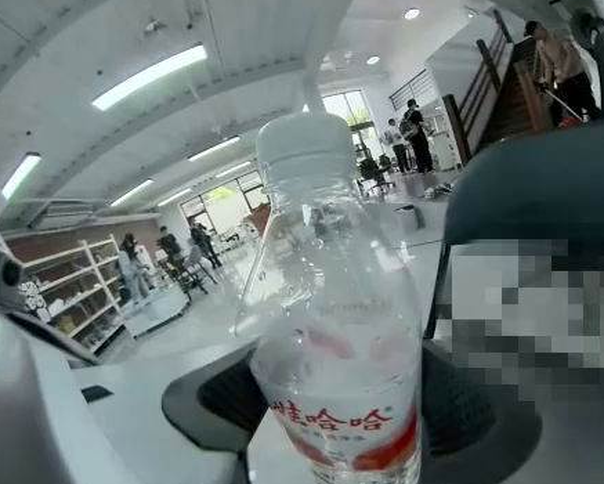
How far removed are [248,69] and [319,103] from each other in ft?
4.085

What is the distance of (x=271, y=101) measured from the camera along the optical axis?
3459 millimetres

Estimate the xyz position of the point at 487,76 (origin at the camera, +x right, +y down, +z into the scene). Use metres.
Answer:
(3.716, -3.555, 2.510)

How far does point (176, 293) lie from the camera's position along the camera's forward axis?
2953mm

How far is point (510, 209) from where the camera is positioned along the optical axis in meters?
0.221

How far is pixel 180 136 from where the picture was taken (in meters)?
3.425

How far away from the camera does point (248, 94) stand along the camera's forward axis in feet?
9.736

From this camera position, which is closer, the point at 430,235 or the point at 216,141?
the point at 430,235

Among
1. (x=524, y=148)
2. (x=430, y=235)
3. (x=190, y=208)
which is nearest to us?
(x=524, y=148)

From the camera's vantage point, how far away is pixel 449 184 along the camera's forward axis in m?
1.786

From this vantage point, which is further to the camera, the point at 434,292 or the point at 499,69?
the point at 499,69

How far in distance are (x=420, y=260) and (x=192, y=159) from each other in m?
4.589

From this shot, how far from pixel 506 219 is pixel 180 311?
3.530m

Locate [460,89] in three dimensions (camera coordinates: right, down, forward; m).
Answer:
(2.788, -2.859, 2.533)

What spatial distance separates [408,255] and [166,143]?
14.229 feet

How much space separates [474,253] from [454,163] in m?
4.064

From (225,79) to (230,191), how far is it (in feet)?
8.471

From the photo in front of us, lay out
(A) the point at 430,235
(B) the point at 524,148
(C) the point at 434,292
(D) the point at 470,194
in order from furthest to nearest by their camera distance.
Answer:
(A) the point at 430,235, (C) the point at 434,292, (D) the point at 470,194, (B) the point at 524,148

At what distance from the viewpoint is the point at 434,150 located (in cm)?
325.0

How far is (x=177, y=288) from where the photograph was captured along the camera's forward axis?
9.842 ft

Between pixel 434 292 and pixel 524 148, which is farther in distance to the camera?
pixel 434 292

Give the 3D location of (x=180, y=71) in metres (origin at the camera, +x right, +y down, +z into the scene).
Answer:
(-1.640, -2.084, 2.054)

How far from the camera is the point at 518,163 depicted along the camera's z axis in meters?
0.200
